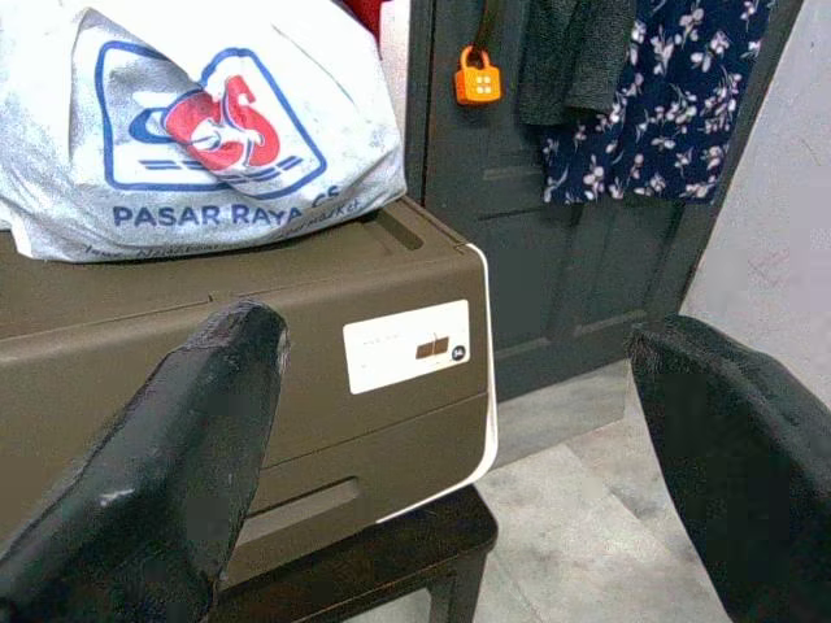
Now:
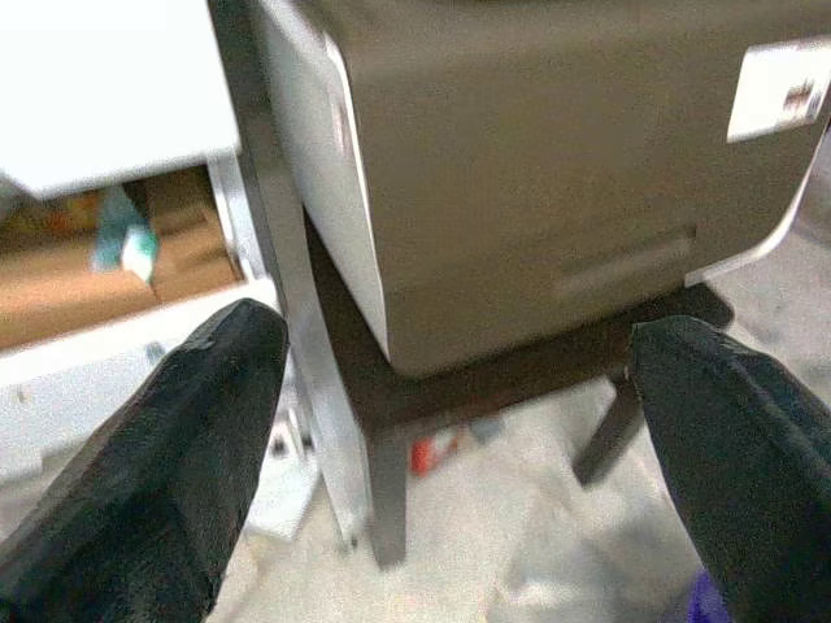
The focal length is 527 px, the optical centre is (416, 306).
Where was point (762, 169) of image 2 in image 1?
[421, 409]
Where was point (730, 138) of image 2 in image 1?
[356, 390]
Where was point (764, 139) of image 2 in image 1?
[405, 384]
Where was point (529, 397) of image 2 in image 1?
out of view
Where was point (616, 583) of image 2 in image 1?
out of view
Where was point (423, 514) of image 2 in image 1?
out of view
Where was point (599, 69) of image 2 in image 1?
[151, 352]
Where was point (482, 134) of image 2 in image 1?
[9, 424]
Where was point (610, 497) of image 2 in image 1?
out of view
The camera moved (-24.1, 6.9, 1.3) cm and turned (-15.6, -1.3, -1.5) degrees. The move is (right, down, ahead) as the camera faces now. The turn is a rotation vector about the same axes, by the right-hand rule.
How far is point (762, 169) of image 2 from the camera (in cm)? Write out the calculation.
Match in image 1: (421, 409)
Lens distortion: small
With the camera's turn undone = (421, 409) rotated by (15.6, 1.3, 1.5) degrees = (432, 264)
Parallax in x = 432 - 762 = -330 px
Pixels from centre = 432 - 416 = 16 px
Depth = (focal length · move right - pixels from centre · move ahead) / parallax = (527 · (-24.1) - 16 · 1.3) / (-330) = (-12700.7 - 20.8) / (-330) = -12721.5 / (-330) = 38.5 cm
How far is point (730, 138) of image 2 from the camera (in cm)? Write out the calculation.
Match in image 1: (356, 390)
Lens distortion: small
With the camera's turn undone = (356, 390) rotated by (15.6, 1.3, 1.5) degrees = (368, 244)
Parallax in x = 368 - 730 = -362 px
Pixels from centre = 368 - 416 = -48 px
Depth = (focal length · move right - pixels from centre · move ahead) / parallax = (527 · (-24.1) - (-48) · 1.3) / (-362) = (-12700.7 - (-62.4)) / (-362) = -12638.3 / (-362) = 34.9 cm
